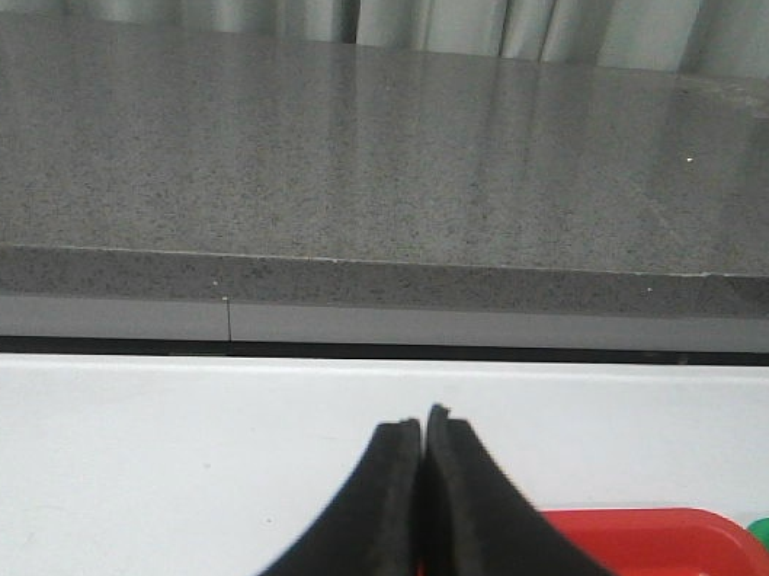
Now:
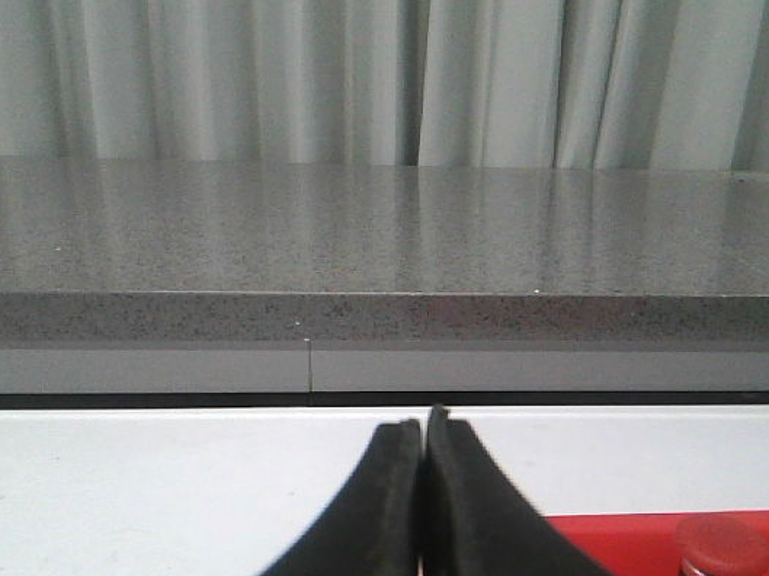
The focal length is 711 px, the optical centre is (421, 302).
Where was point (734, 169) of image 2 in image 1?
[682, 71]
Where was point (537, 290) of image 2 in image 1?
[460, 258]
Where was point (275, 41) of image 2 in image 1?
out of view
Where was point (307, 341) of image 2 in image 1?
[225, 299]
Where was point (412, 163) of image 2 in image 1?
[350, 40]
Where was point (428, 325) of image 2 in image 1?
[349, 289]
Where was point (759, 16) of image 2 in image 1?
out of view
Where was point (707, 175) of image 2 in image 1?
[653, 80]
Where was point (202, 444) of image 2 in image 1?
[118, 403]
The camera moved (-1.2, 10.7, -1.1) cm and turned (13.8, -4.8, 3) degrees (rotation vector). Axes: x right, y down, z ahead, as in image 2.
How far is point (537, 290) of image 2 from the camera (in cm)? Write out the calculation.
In image 1: (460, 258)
Lens distortion: small
Corrected for the turn = (460, 258) rotated by (-13.8, 4.8, -3) degrees = (524, 427)
Shift in y = 427 - 290 = 137 px
Pixels from centre = 427 - 302 = 125 px
Depth = (focal length × move down - pixels from centre × move ahead) / shift = (711 × 10.7 - 125 × (-1.1)) / 137 = (7607.7 - (-137.5)) / 137 = 7745.2 / 137 = 56.5 cm
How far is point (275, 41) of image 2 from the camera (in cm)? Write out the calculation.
In image 1: out of view, so can't triangulate
Depth by eye ≈ 113.8 cm
